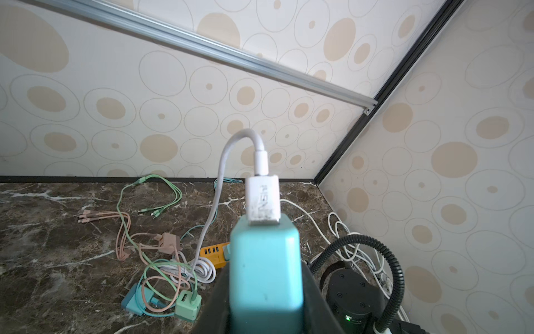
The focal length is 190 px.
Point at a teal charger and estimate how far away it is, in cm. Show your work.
Location: (254, 285)
Edges: (229, 274), (301, 274)
Size in pixels = 301 - 229 = 72 px
Physical size ≈ 2.5 cm
Distance from the camera = focal length * physical size / size in pixels = 190 * 2.5 / 72 = 6.6 cm
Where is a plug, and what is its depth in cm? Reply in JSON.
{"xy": [188, 307], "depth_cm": 40.8}
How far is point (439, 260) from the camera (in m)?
0.599
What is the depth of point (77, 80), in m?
0.412
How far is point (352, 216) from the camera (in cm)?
86.7
